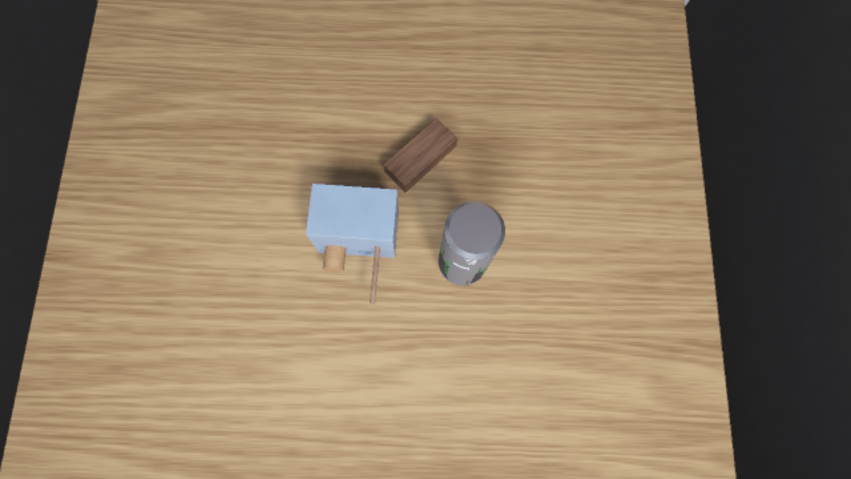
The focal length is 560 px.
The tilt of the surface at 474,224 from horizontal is 0°.
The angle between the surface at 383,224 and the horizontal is 0°.
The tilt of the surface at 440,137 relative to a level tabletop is 0°.
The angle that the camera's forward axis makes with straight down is 15°.
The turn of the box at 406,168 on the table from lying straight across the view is 44°.
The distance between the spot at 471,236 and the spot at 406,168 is 16 cm.
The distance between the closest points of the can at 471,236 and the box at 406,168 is 7 cm.
